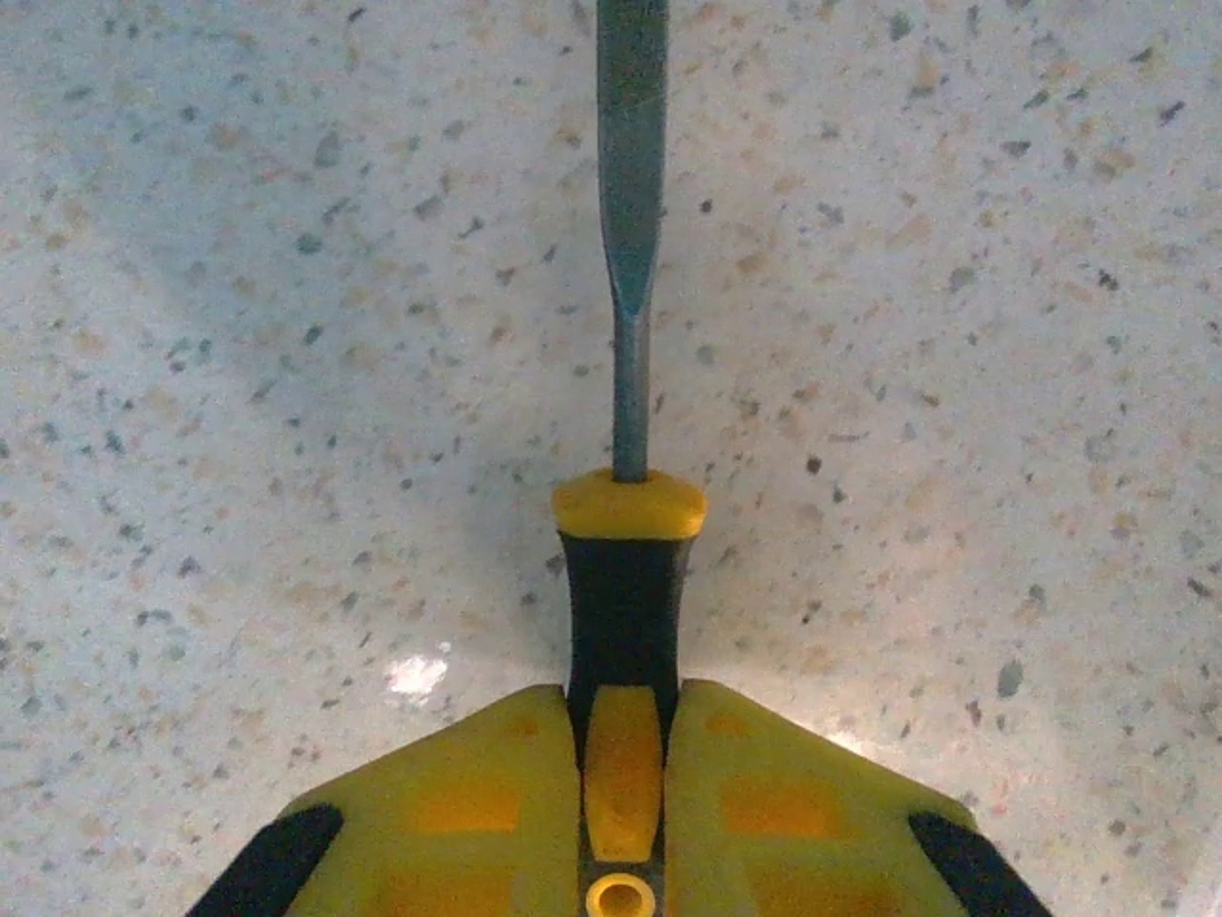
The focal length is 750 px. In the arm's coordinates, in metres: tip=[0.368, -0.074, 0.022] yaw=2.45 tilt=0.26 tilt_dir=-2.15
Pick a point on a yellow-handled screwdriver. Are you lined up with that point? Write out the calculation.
Yellow-handled screwdriver: at (638, 791)
Where the gripper would land: (621, 730)
Error right in the picture ≈ 0.002 m
Error up in the picture ≈ 0.002 m
Picture right, in the arm's axes = (cos(yaw), sin(yaw)) = (cos(2.45), sin(2.45)) = (-0.770, 0.638)
Picture up, in the arm's axes = (-sin(yaw), cos(yaw)) = (-0.638, -0.770)
Move = error right × picture right + error up × picture up = 0.002 × (-0.770, 0.638) + 0.002 × (-0.638, -0.770) = (-0.003, 0.000) m
Target = tip + move = (0.368, -0.074) + (-0.003, 0.000) = (0.365, -0.074) m
Distance to move = √((-0.003)² + 0.000²) = 0.003 m
Lined up (within 0.02 m)? 0.003 < 0.02, so yes
